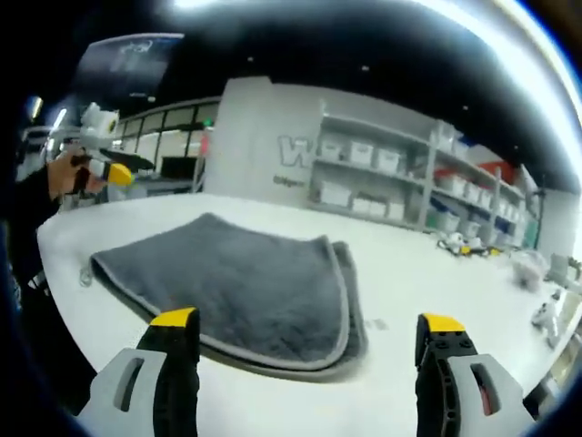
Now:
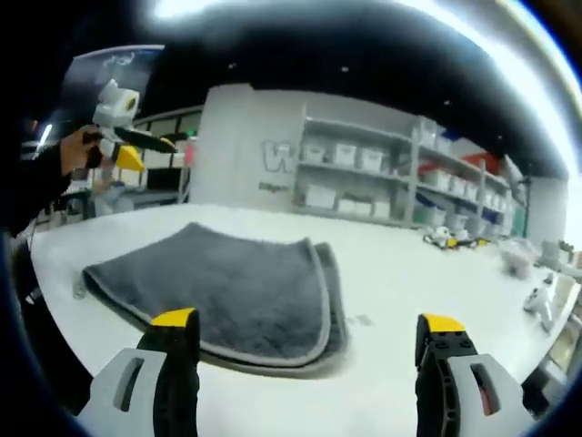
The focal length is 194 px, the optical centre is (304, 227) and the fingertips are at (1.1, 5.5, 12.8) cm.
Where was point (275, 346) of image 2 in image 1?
[292, 348]
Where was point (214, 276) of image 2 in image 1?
[227, 270]
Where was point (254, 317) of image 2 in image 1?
[270, 317]
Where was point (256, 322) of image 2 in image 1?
[272, 323]
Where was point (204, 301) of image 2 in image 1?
[216, 297]
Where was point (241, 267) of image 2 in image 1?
[256, 262]
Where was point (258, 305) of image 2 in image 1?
[274, 304]
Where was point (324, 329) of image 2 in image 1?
[343, 333]
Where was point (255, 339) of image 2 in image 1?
[272, 340]
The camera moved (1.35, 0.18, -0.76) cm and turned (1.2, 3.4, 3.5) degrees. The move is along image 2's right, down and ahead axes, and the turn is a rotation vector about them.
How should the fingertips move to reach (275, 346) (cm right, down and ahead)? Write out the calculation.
Match in image 1: (292, 348)
Lens distortion: too large to triangulate
Estimated depth ≈ 14.2 cm
Right of the camera ≈ -2.5 cm
Down from the camera ≈ 10.2 cm
From the fingertips = (right, down, depth) − fingertips = (-2.5, 10.2, 14.2) − (1.1, 5.5, 12.8) = (-3.6, 4.7, 1.4) cm
Would the fingertips close on that exact spot? no
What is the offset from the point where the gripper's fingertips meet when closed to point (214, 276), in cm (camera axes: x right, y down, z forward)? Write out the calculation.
Match in image 1: (227, 270)
Lens distortion: small
Without the rotation = (227, 270) rotated by (-1.2, -3.4, -3.5) degrees = (216, 281)
Parallax in y = 281 − 276 = 5 px, too small to triangulate
Estimated depth ≈ 26.3 cm
Right of the camera ≈ -13.6 cm
Down from the camera ≈ 7.4 cm
From the fingertips = (right, down, depth) − fingertips = (-13.6, 7.4, 26.3) − (1.1, 5.5, 12.8) = (-14.7, 1.9, 13.5) cm
Would the fingertips close on that exact spot? no
